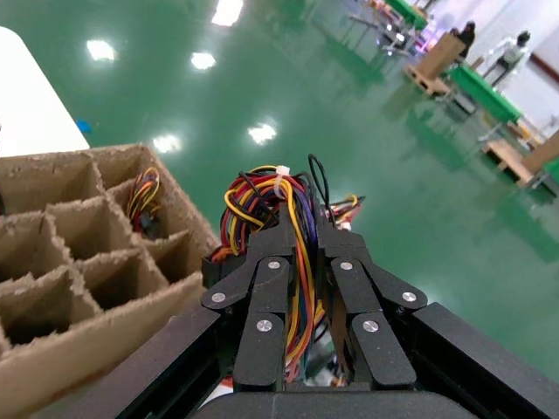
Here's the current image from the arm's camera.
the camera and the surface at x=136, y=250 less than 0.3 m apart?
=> no
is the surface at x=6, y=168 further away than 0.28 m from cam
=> yes
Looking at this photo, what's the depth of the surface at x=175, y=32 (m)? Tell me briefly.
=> 3.009 m, roughly.
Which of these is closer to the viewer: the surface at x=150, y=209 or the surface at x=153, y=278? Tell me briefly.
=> It's the surface at x=153, y=278.
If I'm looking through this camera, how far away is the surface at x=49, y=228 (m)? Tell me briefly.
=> It's 0.491 m away.
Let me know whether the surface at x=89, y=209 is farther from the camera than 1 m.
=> no
